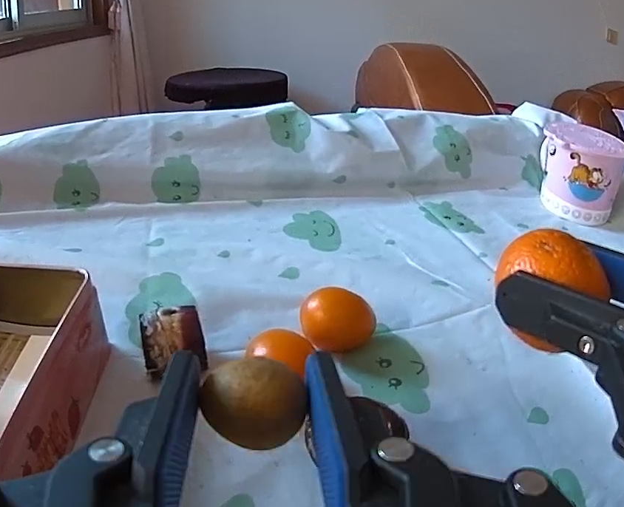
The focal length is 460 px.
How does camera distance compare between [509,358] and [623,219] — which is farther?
[623,219]

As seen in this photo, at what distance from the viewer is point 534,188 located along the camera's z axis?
1.531 ft

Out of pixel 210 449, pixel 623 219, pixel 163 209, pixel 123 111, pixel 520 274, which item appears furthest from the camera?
pixel 123 111

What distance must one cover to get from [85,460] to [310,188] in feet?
1.167

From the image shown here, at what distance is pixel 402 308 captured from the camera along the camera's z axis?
0.270 m

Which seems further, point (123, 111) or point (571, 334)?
point (123, 111)

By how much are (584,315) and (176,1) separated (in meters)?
2.610

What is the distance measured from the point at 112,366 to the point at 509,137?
48.0cm

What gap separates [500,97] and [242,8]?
1.560 meters

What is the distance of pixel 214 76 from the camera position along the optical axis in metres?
2.036

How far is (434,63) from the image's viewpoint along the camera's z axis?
1.361 m

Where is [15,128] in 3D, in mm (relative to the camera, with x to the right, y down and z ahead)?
(-1092, -474, 1379)

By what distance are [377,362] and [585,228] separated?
311 mm

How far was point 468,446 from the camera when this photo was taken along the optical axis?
18.5cm

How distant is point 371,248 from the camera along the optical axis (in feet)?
1.098

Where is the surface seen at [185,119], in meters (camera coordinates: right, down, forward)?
(-0.120, -0.130, 0.410)

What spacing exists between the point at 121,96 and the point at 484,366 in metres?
2.339

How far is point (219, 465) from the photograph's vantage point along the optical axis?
169 mm

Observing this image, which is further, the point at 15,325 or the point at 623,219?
the point at 623,219

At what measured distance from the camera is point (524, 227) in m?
0.388

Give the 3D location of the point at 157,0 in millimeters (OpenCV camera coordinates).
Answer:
(-819, -1425, 2133)

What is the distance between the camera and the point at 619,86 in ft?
6.872

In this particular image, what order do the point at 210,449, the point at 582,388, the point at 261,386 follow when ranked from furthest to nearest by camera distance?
1. the point at 582,388
2. the point at 210,449
3. the point at 261,386
